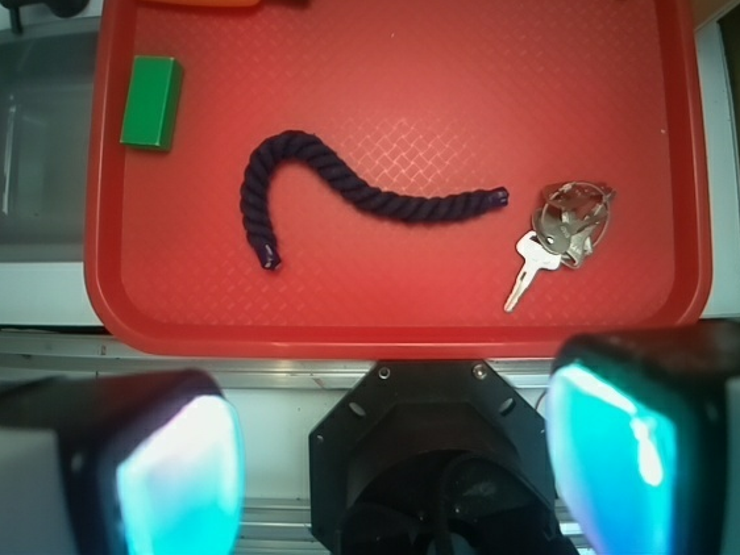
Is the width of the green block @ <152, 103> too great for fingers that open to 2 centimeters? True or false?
True
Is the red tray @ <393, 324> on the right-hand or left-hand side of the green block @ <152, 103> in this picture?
Right
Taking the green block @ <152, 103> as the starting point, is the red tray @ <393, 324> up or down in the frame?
Down
